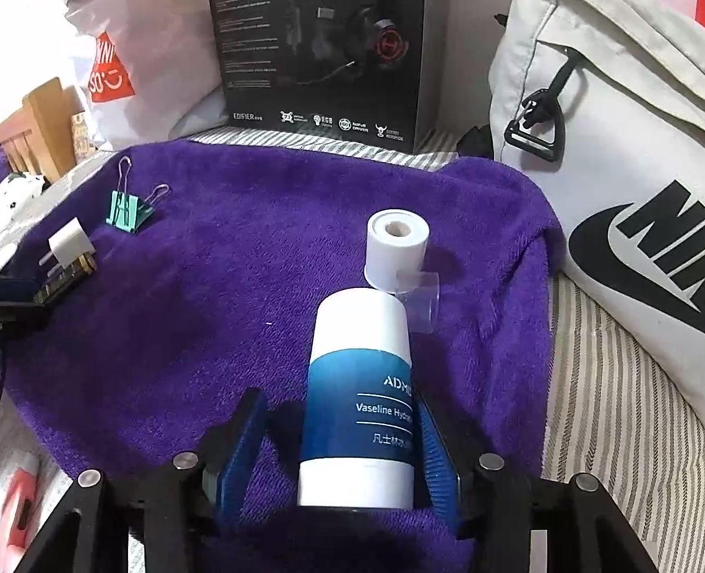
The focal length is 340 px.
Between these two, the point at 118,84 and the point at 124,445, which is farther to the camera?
the point at 118,84

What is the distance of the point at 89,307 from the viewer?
6.34 inches

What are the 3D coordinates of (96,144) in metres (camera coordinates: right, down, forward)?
(-0.352, -0.208, 0.342)

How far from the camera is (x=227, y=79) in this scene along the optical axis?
0.953 ft

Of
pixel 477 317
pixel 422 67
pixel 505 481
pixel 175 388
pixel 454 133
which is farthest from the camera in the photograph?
pixel 454 133

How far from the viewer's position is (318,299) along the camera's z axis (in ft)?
0.539

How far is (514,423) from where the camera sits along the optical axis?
0.095 metres

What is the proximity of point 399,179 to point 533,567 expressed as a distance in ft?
0.661

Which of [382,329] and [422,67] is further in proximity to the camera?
[422,67]

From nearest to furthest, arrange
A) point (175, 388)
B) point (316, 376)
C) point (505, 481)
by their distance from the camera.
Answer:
point (505, 481) < point (316, 376) < point (175, 388)

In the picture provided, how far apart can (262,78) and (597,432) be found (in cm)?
37.3

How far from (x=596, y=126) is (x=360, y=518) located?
7.90 inches

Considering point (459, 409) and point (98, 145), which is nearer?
point (459, 409)

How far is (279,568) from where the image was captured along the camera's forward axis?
83 mm

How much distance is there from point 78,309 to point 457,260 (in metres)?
0.229

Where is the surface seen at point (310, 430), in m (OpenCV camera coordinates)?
(-0.012, 0.043, 0.094)

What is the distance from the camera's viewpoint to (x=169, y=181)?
0.775ft

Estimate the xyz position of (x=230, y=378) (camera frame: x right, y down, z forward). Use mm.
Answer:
(-52, 39, 135)

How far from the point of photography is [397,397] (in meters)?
0.098

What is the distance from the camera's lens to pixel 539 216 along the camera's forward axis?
5.86 inches

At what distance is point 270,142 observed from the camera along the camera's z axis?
0.304 m

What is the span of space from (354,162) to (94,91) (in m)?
0.326

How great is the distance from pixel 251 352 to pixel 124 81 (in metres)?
0.316
